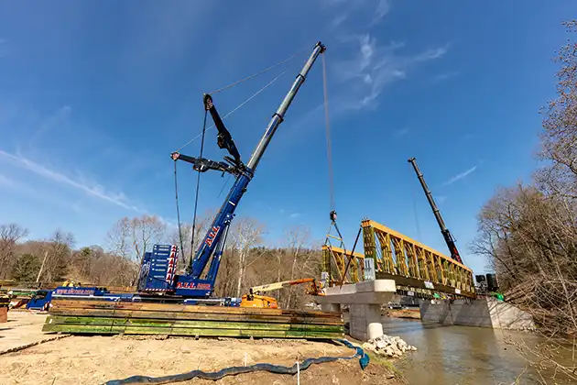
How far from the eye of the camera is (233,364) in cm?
827

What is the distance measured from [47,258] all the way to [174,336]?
66.2m

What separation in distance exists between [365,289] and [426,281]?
27.8 feet

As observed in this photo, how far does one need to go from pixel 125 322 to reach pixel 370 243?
13062mm

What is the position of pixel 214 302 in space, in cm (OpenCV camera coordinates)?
(-437, 649, 1606)

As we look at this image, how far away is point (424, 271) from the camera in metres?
21.8

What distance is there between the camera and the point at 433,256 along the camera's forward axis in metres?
24.0

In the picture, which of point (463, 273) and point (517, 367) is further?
point (463, 273)

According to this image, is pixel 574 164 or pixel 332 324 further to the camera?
pixel 332 324

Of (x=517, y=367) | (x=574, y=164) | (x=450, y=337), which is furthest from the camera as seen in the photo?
(x=450, y=337)

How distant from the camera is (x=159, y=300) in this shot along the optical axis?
1508 cm

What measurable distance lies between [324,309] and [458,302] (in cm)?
2263

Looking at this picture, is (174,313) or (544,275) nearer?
(544,275)

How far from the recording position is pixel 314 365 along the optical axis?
8289mm

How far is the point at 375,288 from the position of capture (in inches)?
579

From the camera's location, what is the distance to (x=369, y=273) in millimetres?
15719

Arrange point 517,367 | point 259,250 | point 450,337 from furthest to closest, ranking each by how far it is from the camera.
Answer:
1. point 259,250
2. point 450,337
3. point 517,367

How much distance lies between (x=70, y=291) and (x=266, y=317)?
12808mm

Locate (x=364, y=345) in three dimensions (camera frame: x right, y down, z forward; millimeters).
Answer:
(4071, 8118, 14422)

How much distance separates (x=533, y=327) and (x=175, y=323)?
32.7 meters

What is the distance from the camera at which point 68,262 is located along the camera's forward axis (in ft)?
228

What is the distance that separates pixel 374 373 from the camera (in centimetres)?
908

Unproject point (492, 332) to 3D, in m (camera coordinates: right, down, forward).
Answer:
(19.86, 13.61, 26.41)
